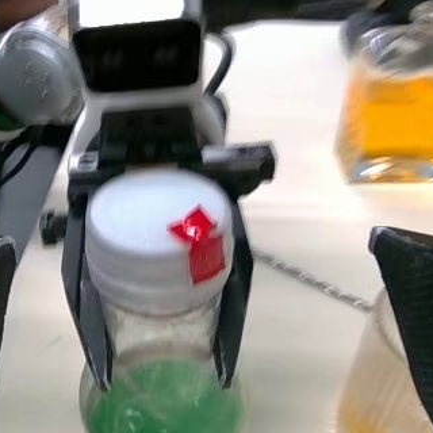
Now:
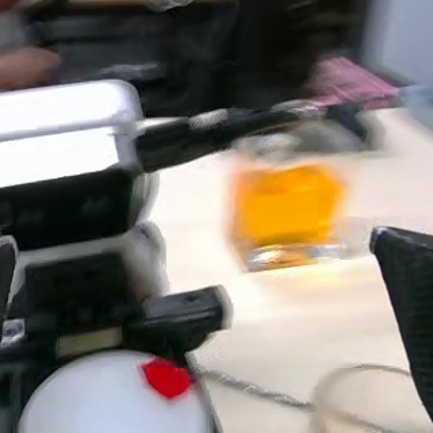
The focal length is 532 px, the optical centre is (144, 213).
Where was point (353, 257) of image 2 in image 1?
out of view
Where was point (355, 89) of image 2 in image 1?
out of view
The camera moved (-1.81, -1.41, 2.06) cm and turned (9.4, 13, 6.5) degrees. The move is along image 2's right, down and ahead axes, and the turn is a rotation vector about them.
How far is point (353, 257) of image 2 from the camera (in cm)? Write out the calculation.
Same point in image 1: out of view, so can't triangulate
Estimated depth ~ 48.8 cm
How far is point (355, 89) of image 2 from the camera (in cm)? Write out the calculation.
Same point in image 1: out of view, so can't triangulate
Estimated depth ~ 115.5 cm
